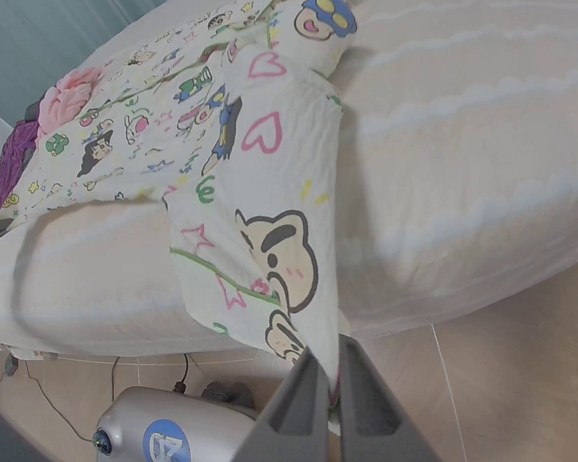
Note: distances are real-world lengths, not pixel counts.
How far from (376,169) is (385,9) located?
0.23 m

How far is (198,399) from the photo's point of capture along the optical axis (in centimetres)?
33.3

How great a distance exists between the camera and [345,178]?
0.14 meters

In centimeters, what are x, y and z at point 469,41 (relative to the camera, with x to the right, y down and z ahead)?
(15.1, -16.4, 14.1)

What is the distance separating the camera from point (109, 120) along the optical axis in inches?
11.74

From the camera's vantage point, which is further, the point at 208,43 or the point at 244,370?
the point at 244,370

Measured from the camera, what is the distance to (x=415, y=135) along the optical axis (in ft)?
0.43

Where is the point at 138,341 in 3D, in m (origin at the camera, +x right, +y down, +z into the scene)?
(-0.157, 0.114, 0.228)

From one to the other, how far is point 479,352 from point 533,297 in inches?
6.57

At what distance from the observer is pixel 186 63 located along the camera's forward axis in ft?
0.93

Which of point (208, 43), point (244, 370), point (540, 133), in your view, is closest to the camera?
point (540, 133)

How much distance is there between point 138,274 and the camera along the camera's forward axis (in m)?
0.17

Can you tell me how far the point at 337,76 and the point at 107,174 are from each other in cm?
25.2

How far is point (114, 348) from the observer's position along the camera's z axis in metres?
0.27

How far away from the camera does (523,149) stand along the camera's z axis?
104 millimetres

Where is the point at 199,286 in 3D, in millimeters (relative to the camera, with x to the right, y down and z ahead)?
(-47, 29, 127)

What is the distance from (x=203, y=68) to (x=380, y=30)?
20.1 centimetres

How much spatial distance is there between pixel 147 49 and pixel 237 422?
0.70 meters

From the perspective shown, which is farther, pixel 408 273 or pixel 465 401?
pixel 465 401

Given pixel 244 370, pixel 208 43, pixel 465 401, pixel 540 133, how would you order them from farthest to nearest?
pixel 244 370 → pixel 465 401 → pixel 208 43 → pixel 540 133

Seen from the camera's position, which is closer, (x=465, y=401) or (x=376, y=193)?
(x=376, y=193)

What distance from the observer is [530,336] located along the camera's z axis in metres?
0.33

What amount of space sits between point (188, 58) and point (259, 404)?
0.65 metres
